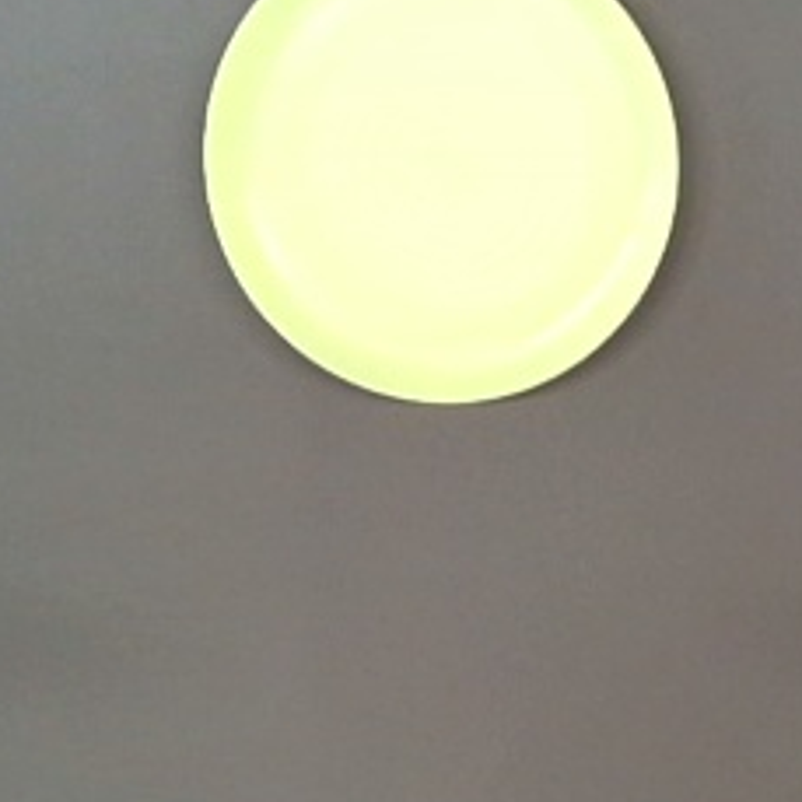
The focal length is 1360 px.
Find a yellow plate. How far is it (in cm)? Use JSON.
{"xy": [443, 152], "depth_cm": 54.0}
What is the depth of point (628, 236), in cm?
54.5
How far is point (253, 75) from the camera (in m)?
0.522
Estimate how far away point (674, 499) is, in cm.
58.2
